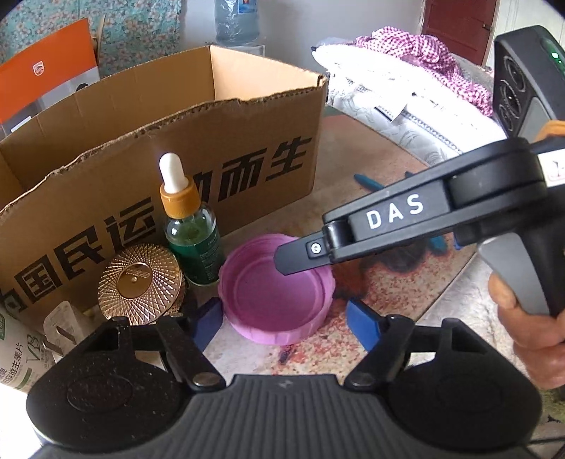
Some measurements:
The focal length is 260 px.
Next: the gold round compact seen at (141,282) or the purple cloth seen at (417,57), which is closer to the camera? Reply in plain English.
The gold round compact is closer.

How far does the pink plastic lid seen at (275,300) lie from the point of view of this shot (m)? Reply in plain English.
Maybe 0.151 m.

Report the depth value at the green dropper bottle seen at (191,230). (Unit: m) Reply in plain English.
0.145 m from the camera.

Please tell me the depth of the surface at (190,359) as seen from the camera. (Unit: m) Reply in plain English.
I'd estimate 0.067 m.

Who is nearer to the camera, the cardboard box seen at (106,219) or the surface at (348,93)? Reply in plain English.
Closer: the cardboard box seen at (106,219)

Camera-to-surface at (101,244) range (m)? Reply in plain English.
It's about 0.139 m away.

